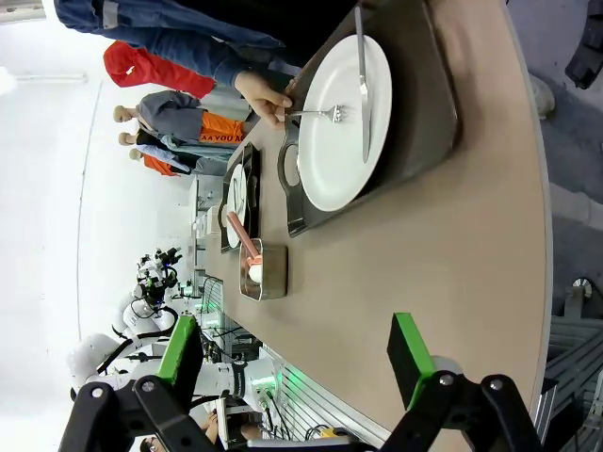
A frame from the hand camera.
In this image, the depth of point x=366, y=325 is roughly 0.418 m.
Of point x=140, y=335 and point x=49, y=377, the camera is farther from point x=49, y=377.
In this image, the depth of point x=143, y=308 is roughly 1.198 m.
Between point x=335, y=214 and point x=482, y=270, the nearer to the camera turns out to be point x=482, y=270.
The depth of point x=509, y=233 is 0.240 m.
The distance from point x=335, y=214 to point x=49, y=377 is 5.038 m.
